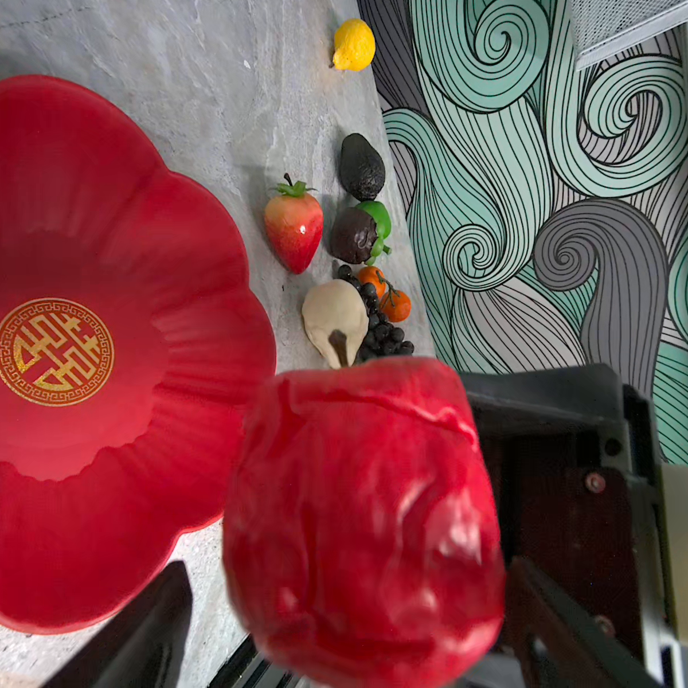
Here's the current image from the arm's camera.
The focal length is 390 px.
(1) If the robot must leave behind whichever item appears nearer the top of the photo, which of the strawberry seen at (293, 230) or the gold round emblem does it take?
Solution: the gold round emblem
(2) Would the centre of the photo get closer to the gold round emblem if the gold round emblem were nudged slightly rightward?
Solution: yes
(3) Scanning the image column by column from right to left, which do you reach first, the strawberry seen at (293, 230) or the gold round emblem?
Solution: the strawberry
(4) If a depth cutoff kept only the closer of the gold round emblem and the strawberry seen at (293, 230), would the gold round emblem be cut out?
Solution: no
